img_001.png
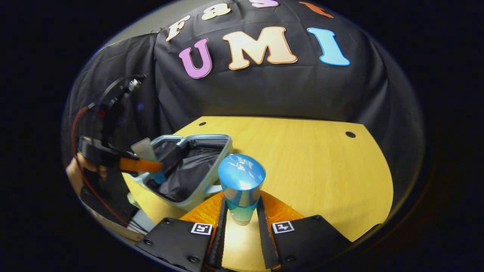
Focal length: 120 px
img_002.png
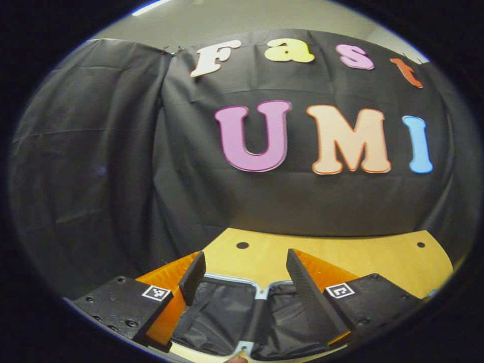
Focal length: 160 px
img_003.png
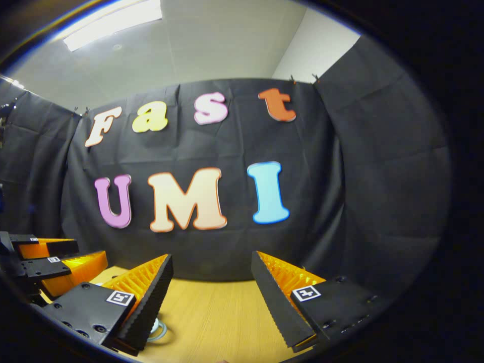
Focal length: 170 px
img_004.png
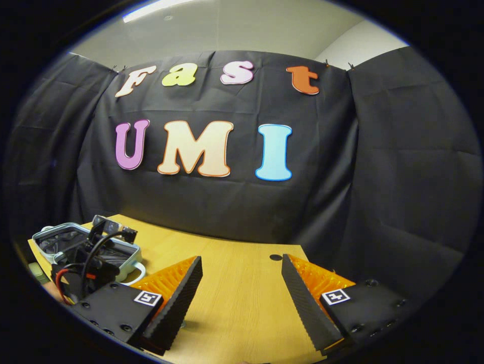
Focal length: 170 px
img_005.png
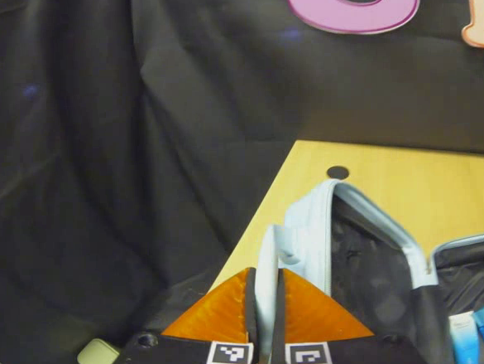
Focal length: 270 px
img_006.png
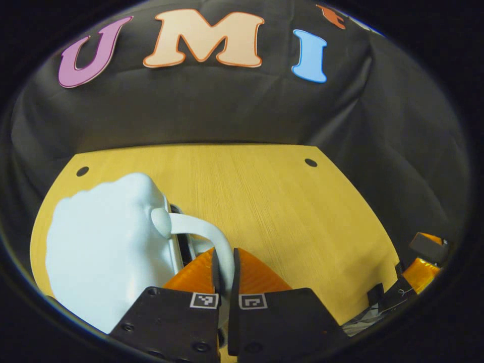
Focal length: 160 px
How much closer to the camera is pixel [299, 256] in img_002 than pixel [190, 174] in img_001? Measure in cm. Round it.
27 cm
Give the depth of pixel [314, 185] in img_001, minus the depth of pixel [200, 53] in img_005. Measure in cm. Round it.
-30 cm
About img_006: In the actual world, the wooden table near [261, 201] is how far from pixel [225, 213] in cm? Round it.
9 cm
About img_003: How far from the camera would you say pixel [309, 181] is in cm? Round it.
81 cm
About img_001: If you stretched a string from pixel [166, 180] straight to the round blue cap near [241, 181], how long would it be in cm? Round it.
41 cm
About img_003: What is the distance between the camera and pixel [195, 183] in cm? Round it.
74 cm
